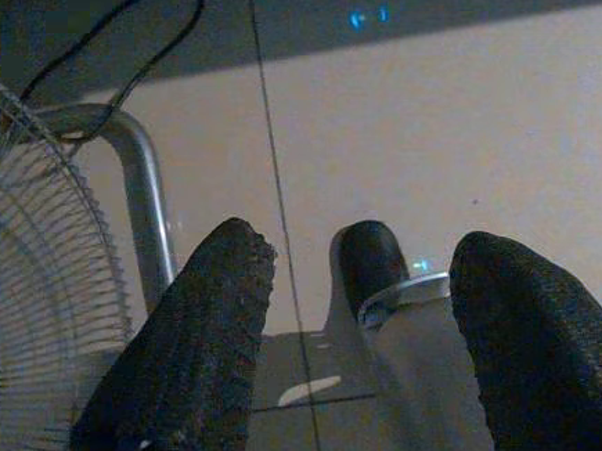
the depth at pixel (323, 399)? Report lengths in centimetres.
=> I'd say 63 centimetres.
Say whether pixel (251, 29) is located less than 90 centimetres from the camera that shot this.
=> yes
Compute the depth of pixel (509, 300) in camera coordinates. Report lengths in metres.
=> Maybe 0.08 metres.
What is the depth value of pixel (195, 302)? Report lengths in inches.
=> 3 inches from the camera.
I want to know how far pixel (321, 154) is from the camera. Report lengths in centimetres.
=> Its depth is about 62 centimetres.
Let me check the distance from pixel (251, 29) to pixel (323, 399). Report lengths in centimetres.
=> Just about 42 centimetres.
